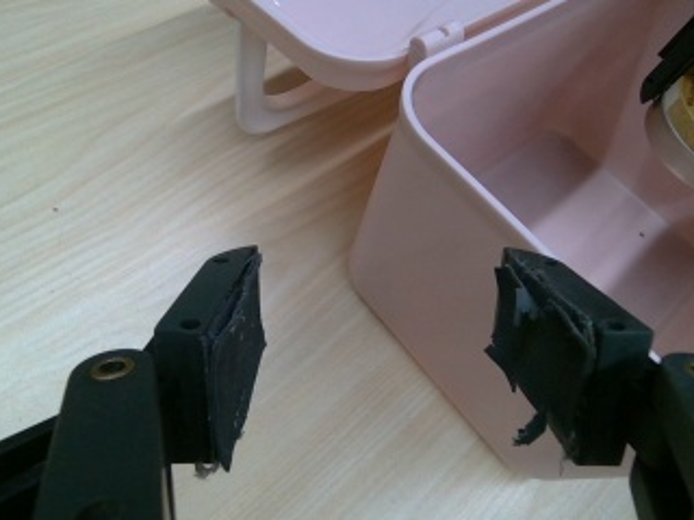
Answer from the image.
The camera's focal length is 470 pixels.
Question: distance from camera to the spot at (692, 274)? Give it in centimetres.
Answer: 29.9 centimetres

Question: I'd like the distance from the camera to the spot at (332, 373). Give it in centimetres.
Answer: 23.2 centimetres

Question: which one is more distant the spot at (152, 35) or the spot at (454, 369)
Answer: The spot at (152, 35)

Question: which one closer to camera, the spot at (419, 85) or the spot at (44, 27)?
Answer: The spot at (419, 85)

